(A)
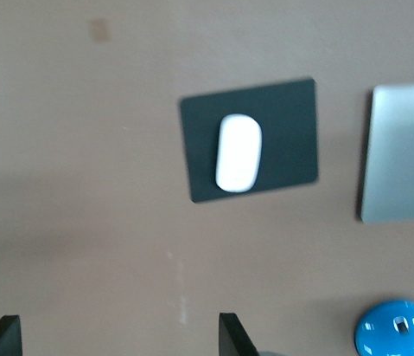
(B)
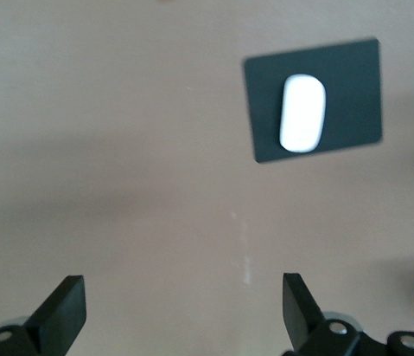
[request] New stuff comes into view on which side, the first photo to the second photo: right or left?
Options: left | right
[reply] left
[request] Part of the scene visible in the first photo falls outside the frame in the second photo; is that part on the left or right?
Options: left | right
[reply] right
